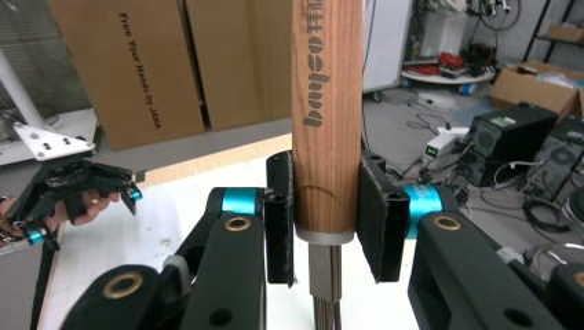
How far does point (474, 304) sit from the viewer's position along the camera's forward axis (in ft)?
0.158

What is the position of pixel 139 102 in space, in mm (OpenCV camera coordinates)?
(-965, -396, 1897)

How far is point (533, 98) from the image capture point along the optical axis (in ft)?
7.213

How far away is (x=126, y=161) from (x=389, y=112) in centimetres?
198.7

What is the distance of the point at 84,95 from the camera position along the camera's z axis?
7.894 ft

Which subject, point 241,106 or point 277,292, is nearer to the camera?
point 277,292

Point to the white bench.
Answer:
[164, 206]

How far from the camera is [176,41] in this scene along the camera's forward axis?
5.878 feet

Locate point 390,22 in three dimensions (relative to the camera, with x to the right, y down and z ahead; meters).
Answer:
(0.803, -1.154, 2.418)

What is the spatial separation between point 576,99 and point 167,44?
2.740 metres

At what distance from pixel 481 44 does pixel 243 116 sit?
7.967 feet

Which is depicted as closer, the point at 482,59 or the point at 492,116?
the point at 492,116

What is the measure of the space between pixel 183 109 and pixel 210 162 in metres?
1.458

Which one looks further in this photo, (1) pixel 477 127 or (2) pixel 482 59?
(2) pixel 482 59

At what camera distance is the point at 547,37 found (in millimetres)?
2463

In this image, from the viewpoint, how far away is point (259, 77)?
210.2 cm

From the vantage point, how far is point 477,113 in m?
2.376

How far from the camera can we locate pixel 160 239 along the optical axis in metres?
0.518
